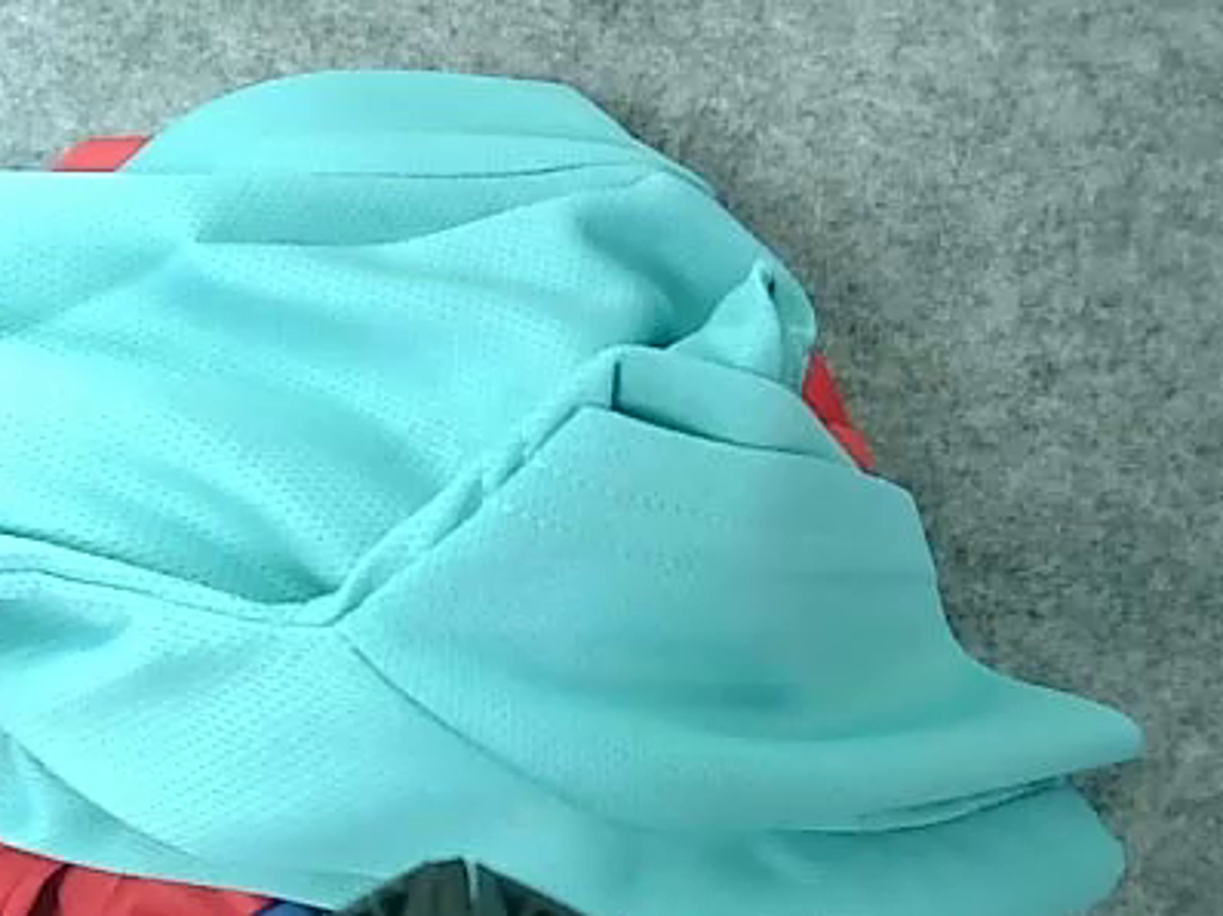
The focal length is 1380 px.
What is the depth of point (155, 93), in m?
0.282
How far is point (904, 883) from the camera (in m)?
0.214
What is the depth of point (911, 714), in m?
0.216
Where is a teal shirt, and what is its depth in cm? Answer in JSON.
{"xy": [345, 542], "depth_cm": 17.8}
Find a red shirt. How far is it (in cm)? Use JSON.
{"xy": [69, 905], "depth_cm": 24.4}
